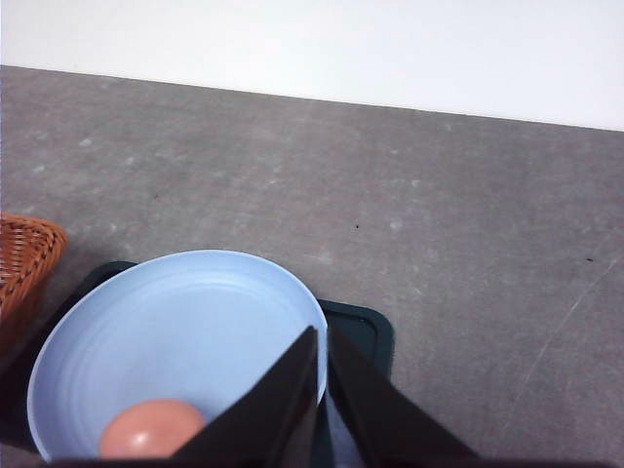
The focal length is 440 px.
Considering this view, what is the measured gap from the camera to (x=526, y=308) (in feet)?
1.263

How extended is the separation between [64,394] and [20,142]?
1.383 ft

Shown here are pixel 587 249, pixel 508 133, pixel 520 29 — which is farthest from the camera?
pixel 508 133

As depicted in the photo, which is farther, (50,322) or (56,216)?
(56,216)

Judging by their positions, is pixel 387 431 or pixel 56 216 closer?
pixel 387 431

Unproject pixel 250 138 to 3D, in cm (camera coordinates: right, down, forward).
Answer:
(-9.6, -12.8, 60.0)

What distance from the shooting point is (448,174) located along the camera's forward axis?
1.784ft

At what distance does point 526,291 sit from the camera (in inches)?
15.79

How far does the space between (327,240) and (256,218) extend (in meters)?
0.082

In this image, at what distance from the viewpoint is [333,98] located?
2.267 feet

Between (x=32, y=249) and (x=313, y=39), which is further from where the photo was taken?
(x=313, y=39)

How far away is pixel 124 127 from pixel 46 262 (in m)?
0.338

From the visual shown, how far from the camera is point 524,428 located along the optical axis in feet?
1.001

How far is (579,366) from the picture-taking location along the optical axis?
0.343m

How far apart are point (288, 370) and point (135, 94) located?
71.3cm

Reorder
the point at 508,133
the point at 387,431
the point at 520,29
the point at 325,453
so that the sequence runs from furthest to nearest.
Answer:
the point at 508,133
the point at 520,29
the point at 325,453
the point at 387,431

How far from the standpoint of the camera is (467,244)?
1.469 ft

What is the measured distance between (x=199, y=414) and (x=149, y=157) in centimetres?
37.7

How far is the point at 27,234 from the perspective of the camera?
0.363m

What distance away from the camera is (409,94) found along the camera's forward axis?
66.2 cm

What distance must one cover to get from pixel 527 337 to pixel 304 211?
24.8 cm

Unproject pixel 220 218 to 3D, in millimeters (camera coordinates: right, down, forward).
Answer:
(-106, -15, 470)

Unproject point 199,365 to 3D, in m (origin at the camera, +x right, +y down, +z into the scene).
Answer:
(-0.090, 0.098, 0.329)
